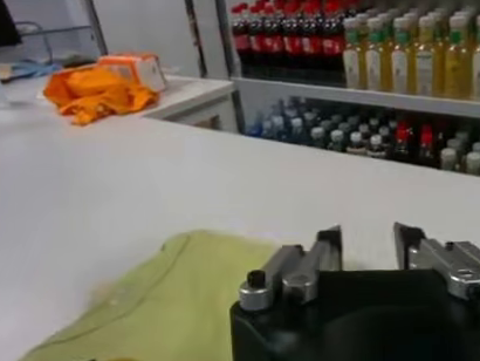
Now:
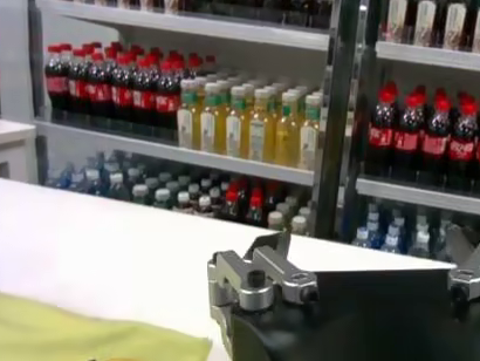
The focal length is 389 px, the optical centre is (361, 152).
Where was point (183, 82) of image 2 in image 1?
[345, 22]
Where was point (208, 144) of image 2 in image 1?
[375, 83]
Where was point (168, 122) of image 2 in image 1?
[336, 65]
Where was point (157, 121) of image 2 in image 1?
[326, 65]
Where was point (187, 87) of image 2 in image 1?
[350, 26]
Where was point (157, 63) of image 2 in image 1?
[319, 7]
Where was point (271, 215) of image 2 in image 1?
[443, 152]
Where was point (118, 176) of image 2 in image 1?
[298, 120]
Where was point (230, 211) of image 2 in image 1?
[401, 149]
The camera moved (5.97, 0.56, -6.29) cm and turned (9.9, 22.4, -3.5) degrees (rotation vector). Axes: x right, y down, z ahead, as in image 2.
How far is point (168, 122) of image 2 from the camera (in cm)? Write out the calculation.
Match in image 1: (336, 65)
Lens distortion: small
Corrected for the turn = (336, 65) rotated by (-9.9, -22.4, 3.5) degrees = (177, 123)
Disparity in x = 177 - 168 = 9 px, too small to triangulate
Estimated depth ≈ 111.3 cm
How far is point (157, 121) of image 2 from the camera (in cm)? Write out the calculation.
Match in image 1: (326, 65)
Lens distortion: small
Corrected for the turn = (326, 65) rotated by (-9.9, -22.4, 3.5) degrees = (165, 121)
Disparity in x = 165 - 157 = 8 px, too small to triangulate
Estimated depth ≈ 111.9 cm
